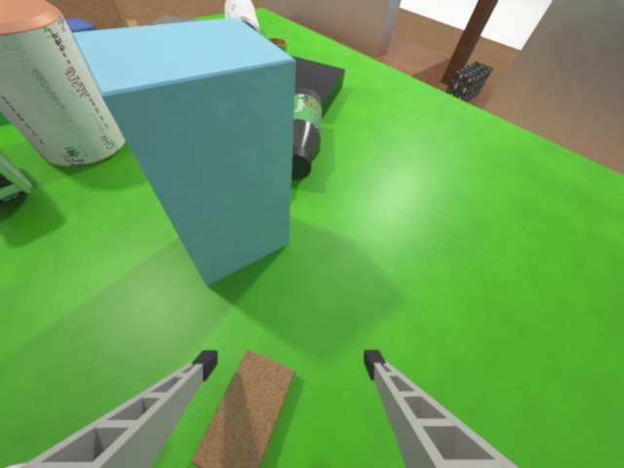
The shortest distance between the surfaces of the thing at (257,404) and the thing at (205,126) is 5.8 centimetres.
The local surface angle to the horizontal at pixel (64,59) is 90°.
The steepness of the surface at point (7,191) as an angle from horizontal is 65°.
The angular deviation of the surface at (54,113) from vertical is 0°.
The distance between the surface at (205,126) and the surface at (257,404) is 14.2 centimetres.
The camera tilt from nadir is 36°.
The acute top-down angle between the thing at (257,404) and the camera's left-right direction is 69°.
